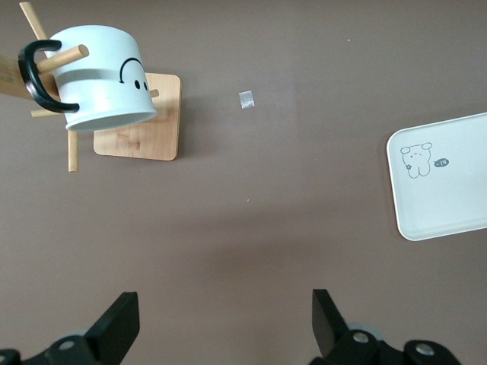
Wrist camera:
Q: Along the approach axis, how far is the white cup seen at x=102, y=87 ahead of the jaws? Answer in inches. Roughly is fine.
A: About 5 inches
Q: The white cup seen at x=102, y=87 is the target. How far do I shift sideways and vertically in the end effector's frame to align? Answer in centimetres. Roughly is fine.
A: 13 centimetres left / 15 centimetres up
